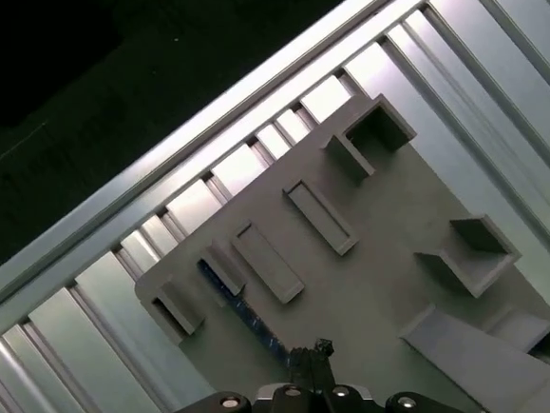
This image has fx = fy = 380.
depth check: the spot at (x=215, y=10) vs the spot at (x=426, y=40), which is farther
Of the spot at (x=215, y=10) and the spot at (x=426, y=40), the one farther from the camera is the spot at (x=215, y=10).
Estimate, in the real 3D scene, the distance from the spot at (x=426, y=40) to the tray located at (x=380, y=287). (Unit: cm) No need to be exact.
The spot at (x=426, y=40) and the tray located at (x=380, y=287) are 18 cm apart.
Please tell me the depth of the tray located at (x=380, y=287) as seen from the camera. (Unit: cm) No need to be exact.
From the lens, the tray located at (x=380, y=287) is about 25 cm away.
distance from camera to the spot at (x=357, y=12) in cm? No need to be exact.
The spot at (x=357, y=12) appears at a camera distance of 27 cm.
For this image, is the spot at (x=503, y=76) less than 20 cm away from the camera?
Nope
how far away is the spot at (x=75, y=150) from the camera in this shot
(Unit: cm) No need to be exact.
The depth of the spot at (x=75, y=150) is 106 cm.
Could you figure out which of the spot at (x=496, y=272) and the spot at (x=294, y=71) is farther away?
Measured from the camera, the farther of the spot at (x=496, y=272) and the spot at (x=294, y=71) is the spot at (x=294, y=71).
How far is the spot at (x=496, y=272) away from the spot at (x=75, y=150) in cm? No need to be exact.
The direct distance between the spot at (x=496, y=272) and the spot at (x=75, y=150) works out to 110 cm.
